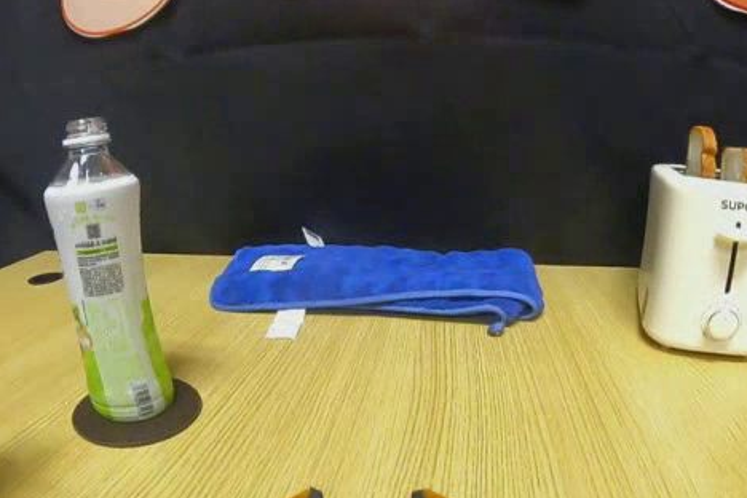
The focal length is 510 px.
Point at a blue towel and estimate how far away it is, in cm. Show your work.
Pixel: (465, 283)
Endpoints: (214, 285), (541, 292)
Apparent size = sqrt((541 - 214)^2 + (292 - 285)^2) = 327 px
Actual size: about 36.3 cm
Distance = focal length * actual size / apparent size = 510 * 36.3 / 327 = 56.6 cm
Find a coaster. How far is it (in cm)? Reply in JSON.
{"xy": [118, 434], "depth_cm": 29.9}
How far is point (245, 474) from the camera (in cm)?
27.1
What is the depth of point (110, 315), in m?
0.288
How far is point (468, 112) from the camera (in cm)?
58.6
